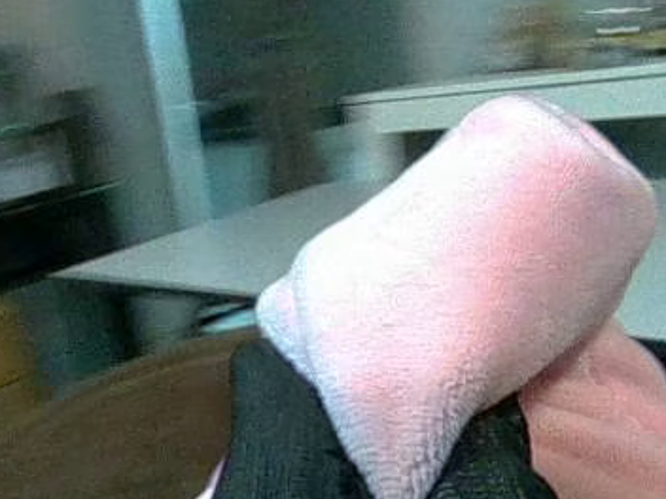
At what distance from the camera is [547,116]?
8.9 cm

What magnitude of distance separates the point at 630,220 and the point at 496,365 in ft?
0.087

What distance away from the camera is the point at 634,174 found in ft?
0.291

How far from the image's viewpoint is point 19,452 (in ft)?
2.523

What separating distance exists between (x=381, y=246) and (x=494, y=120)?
0.022m

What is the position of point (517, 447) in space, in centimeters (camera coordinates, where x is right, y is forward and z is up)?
(1.7, 6.9, -1.8)

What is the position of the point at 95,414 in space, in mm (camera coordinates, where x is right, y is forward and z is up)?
(-249, 782, -173)

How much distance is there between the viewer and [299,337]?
7.8 cm

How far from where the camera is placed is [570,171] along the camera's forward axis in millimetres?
82

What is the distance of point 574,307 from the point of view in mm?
83

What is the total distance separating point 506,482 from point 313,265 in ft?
0.102

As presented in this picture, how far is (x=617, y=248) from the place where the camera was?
8.7 cm

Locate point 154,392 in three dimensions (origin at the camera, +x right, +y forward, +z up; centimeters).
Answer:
(-18.8, 78.8, -15.0)

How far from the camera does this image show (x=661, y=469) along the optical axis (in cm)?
10.3

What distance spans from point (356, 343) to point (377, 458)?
0.012 meters

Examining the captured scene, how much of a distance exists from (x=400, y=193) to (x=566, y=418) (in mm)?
39

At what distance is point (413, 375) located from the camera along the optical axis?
70 mm

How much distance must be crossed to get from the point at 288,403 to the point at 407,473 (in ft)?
0.044
